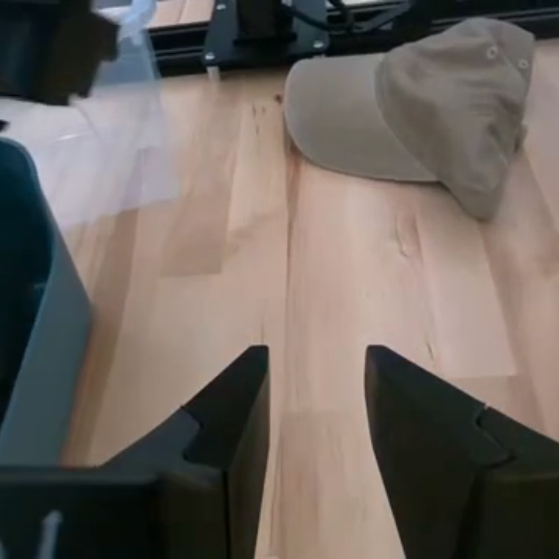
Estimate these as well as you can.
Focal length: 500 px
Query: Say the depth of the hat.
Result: 35.2 cm.
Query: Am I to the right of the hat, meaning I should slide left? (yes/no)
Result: No.
